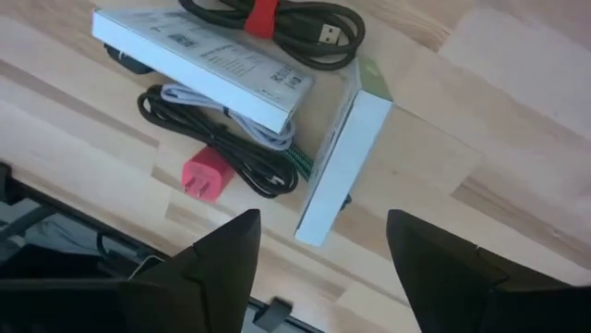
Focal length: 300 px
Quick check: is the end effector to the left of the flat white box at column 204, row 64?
no

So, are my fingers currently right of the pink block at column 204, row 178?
yes

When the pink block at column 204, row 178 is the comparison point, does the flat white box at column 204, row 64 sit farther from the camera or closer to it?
closer

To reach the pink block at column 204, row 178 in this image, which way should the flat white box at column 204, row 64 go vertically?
down

